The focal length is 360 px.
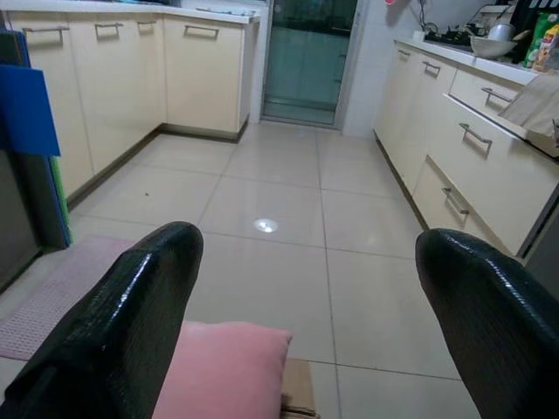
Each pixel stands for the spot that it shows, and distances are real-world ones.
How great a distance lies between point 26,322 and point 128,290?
43.48 inches

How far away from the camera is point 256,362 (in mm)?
460

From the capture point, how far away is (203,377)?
1.361ft

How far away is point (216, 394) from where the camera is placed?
1.308 feet

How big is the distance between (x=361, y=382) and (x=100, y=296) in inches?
38.14

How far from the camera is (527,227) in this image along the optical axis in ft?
2.852

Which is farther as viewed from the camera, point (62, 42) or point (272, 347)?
point (62, 42)

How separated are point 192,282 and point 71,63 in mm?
1431

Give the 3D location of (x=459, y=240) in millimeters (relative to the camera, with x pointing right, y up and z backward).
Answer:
(44, -8, -89)

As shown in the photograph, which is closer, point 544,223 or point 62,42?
point 544,223

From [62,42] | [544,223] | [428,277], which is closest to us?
[428,277]

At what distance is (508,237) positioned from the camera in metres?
0.933

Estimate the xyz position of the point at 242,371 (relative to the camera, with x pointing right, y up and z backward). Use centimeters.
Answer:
(-5.0, -19.9, -44.0)

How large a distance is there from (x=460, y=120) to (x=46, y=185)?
4.478 ft

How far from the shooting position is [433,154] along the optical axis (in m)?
1.450

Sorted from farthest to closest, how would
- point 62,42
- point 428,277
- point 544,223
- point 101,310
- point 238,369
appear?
point 62,42, point 544,223, point 238,369, point 428,277, point 101,310

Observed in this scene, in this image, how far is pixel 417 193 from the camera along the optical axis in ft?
5.189

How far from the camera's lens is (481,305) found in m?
0.073

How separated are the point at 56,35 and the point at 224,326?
115.7 centimetres

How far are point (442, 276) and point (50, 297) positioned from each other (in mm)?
1175

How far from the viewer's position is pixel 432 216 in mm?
1405

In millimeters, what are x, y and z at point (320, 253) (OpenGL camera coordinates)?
(137, -165, -1340)

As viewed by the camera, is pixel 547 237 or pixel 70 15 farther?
pixel 70 15
